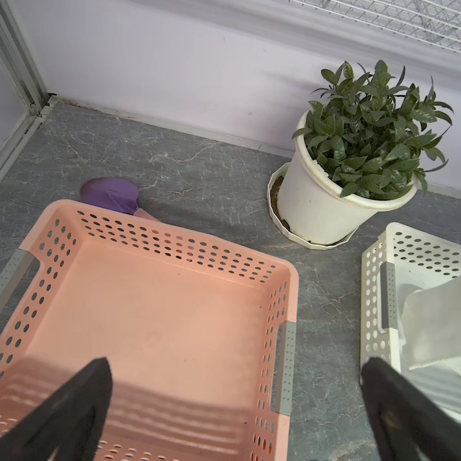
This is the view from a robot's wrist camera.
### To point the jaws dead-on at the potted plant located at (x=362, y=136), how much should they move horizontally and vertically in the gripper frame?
Right: 16.2 cm / up: 3.7 cm.

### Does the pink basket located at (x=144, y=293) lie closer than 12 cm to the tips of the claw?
Nope.

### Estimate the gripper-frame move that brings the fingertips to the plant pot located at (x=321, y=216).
Right: 12.5 cm / down: 6.1 cm / forward: 26.2 cm.

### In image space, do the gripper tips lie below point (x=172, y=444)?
Nope.

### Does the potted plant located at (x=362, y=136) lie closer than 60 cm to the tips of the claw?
Yep.

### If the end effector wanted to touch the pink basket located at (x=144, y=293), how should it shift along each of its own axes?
Left: 11.4 cm / down: 14.1 cm / forward: 20.7 cm.

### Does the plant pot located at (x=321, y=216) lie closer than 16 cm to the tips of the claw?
Nope.

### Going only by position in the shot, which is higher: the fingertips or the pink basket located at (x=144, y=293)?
The pink basket located at (x=144, y=293).

